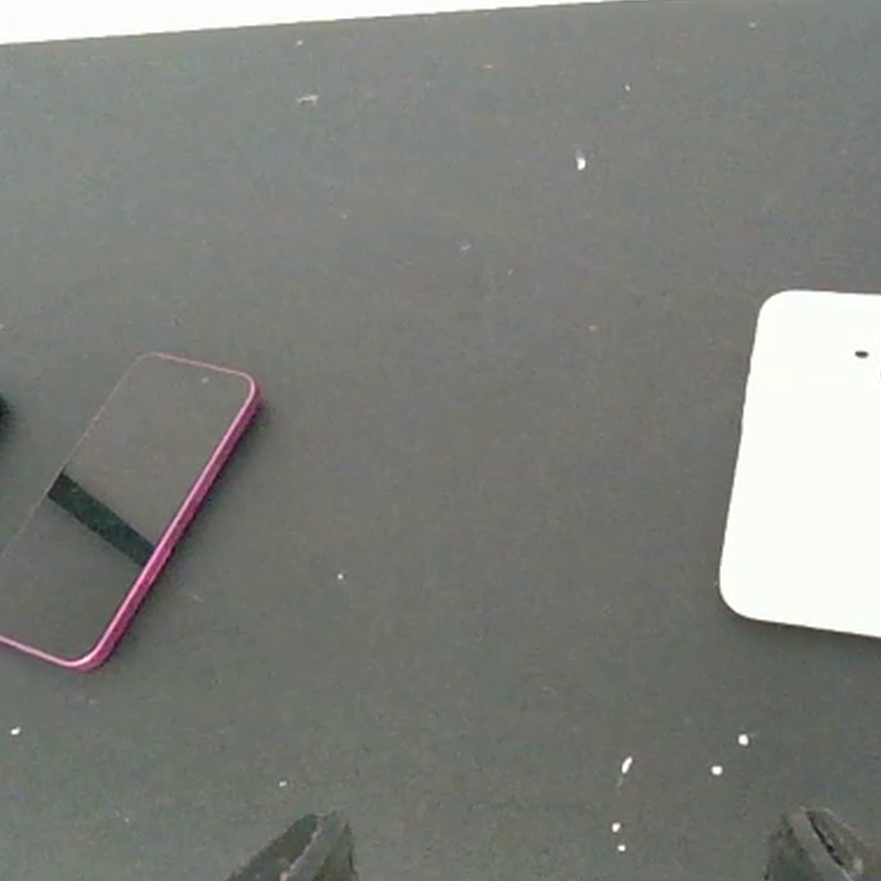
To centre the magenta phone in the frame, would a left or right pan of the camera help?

left

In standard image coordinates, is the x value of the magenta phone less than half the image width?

yes

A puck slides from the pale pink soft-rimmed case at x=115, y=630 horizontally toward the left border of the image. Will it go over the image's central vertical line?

no

